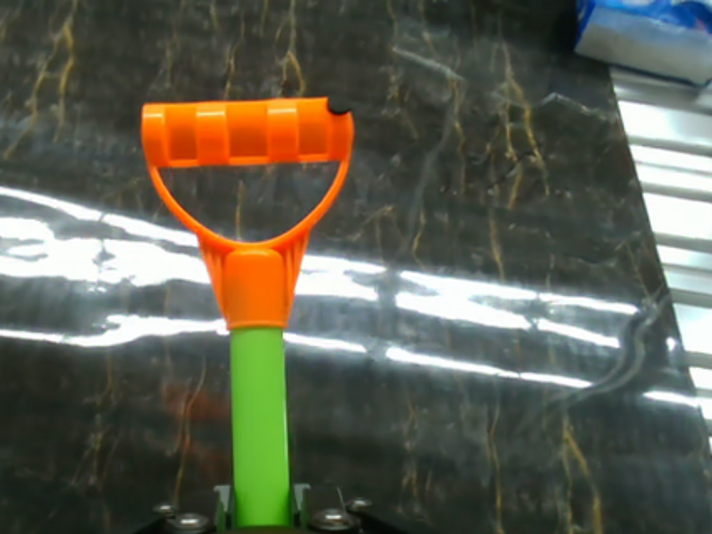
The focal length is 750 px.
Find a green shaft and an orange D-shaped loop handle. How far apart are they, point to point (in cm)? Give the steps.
Green shaft: pixel (253, 360), depth ~ 17.2 cm
Orange D-shaped loop handle: pixel (263, 132), depth ~ 18.7 cm
Difference in the image plane ~ 5.5 cm
Depth difference = 18.7 - 17.2 = 1.5 cm
Total distance = sqrt(difference in the image plane**2 + depth difference**2) = sqrt(5.5**2 + 1.5**2) = 5.7 cm
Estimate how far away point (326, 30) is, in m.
0.517
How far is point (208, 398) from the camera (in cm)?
36.1
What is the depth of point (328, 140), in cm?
18.6
